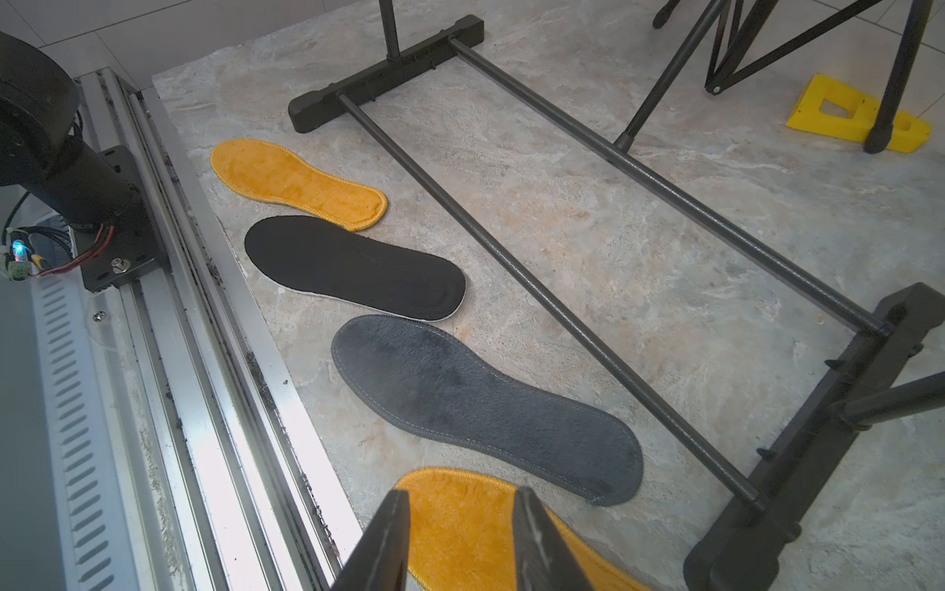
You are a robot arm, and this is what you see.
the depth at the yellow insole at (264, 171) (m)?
0.39

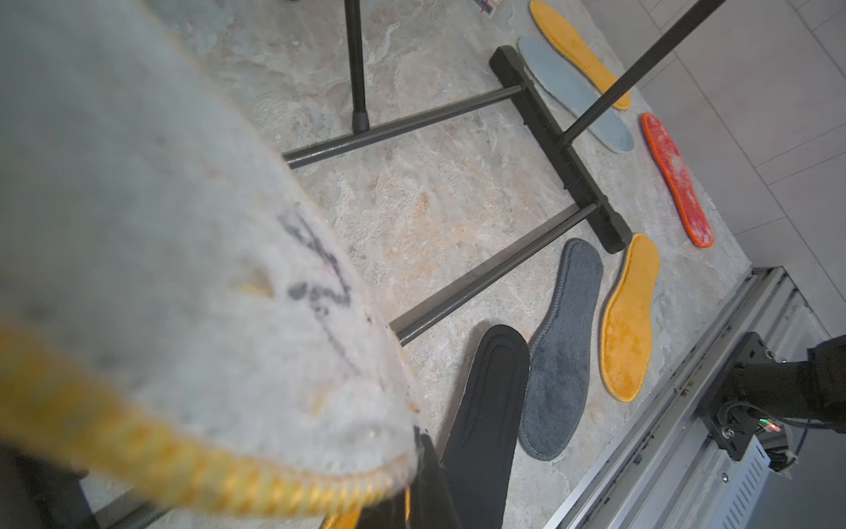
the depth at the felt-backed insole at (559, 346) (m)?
0.33

